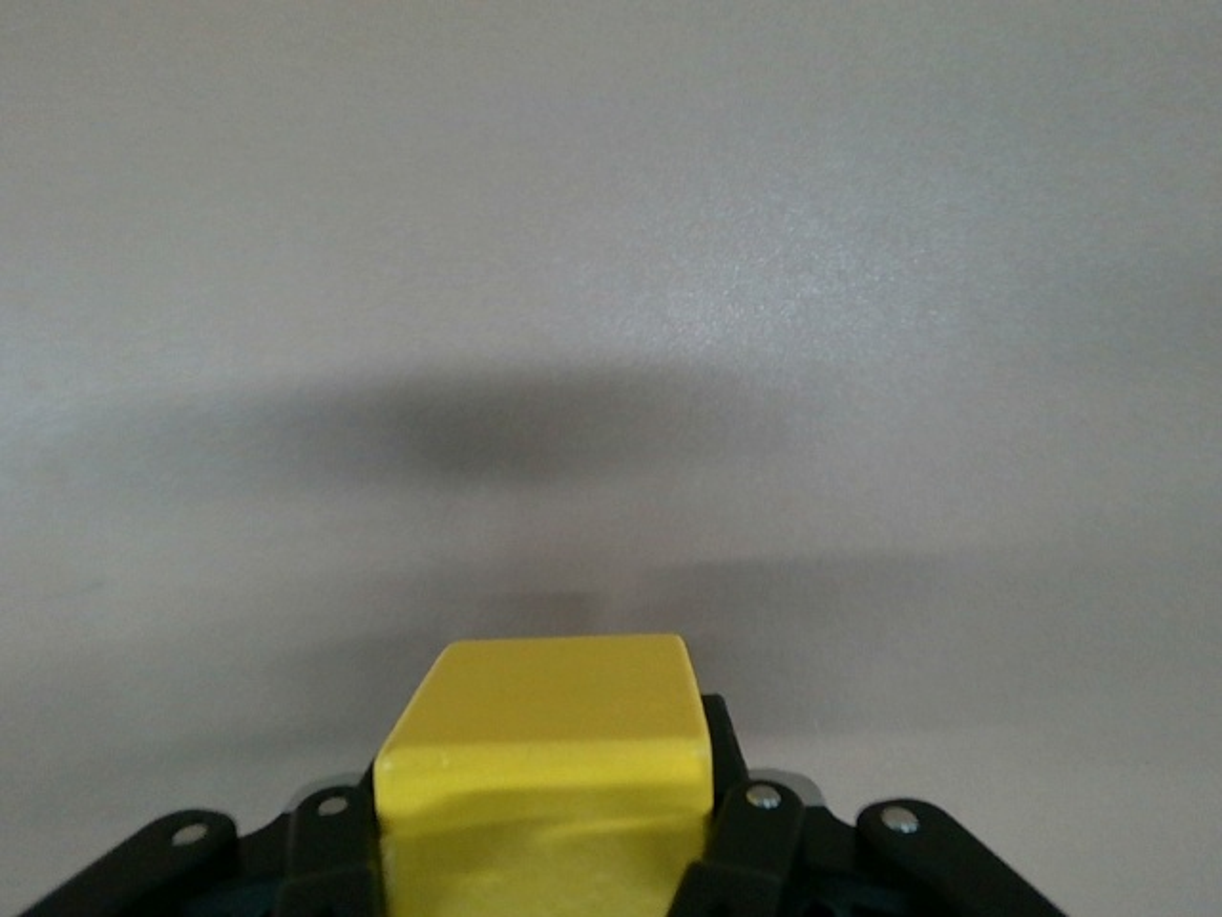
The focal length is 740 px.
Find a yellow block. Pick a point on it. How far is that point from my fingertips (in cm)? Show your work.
Where the fingertips would meet: at (567, 730), depth ≈ 16.4 cm
Yellow block: at (545, 765), depth ≈ 10.7 cm
Ahead = object depth − fingertip depth = 10.7 − 16.4 = -5.7 cm
Right of the fingertips ≈ 0.1 cm
Down from the fingertips ≈ -1.6 cm
Total distance = √(ahead² + right² + down²) = √((-5.7)² + 0.1² + (-1.6)²) = 5.9 cm
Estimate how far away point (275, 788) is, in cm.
21.5
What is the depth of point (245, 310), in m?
0.196
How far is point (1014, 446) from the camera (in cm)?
19.3
